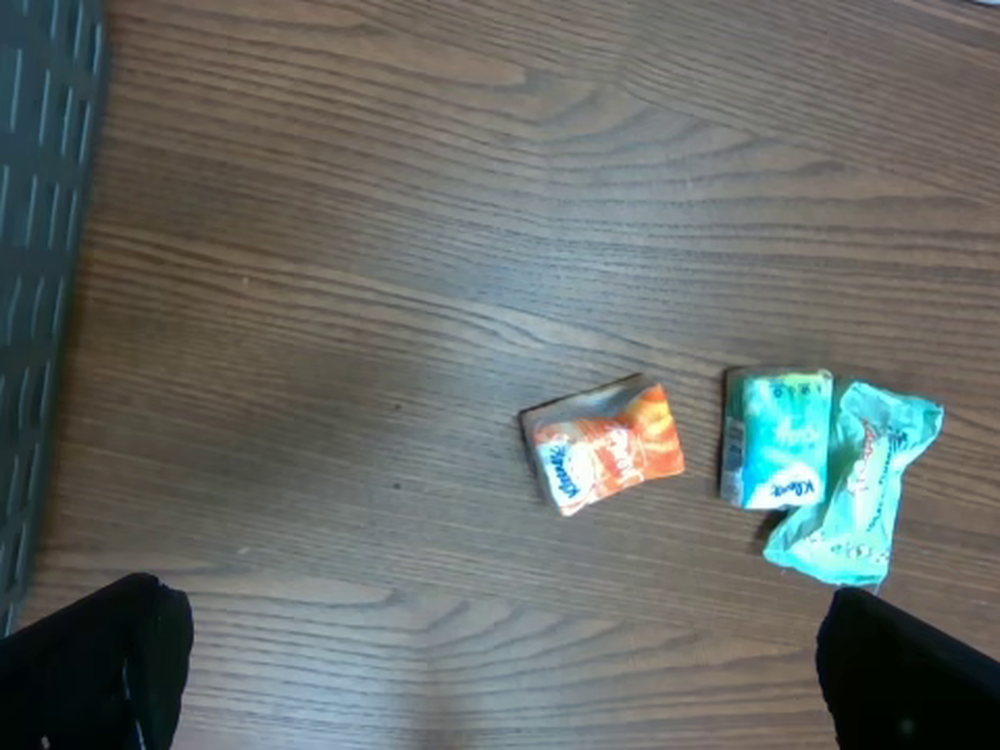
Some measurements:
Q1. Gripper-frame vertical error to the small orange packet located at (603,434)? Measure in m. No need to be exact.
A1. 0.10 m down

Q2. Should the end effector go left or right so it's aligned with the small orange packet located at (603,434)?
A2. right

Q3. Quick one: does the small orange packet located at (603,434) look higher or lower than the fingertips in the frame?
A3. higher

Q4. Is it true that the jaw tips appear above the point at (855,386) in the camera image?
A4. no

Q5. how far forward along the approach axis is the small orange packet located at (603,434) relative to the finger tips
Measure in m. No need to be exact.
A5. 0.22 m

